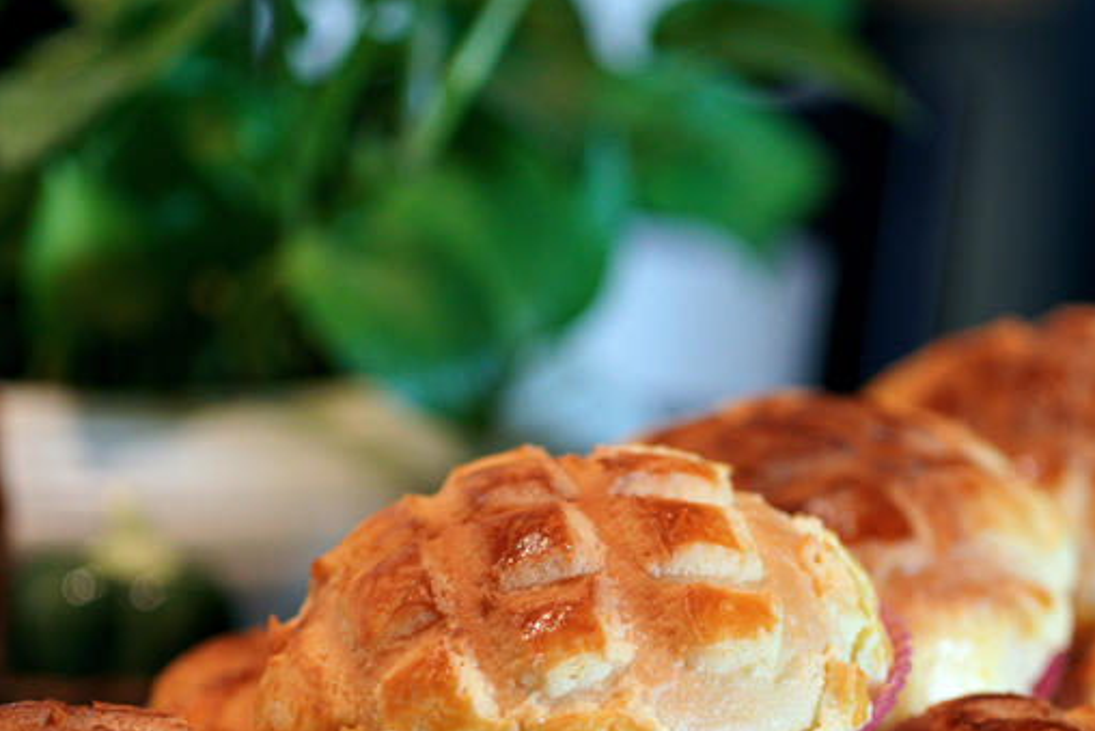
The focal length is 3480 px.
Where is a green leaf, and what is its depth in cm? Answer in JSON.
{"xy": [462, 264], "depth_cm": 78.6}
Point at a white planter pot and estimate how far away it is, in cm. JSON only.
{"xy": [52, 475], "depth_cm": 73.8}
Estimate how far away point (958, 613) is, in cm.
54.9
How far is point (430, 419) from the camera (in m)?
0.772
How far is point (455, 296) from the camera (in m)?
0.779
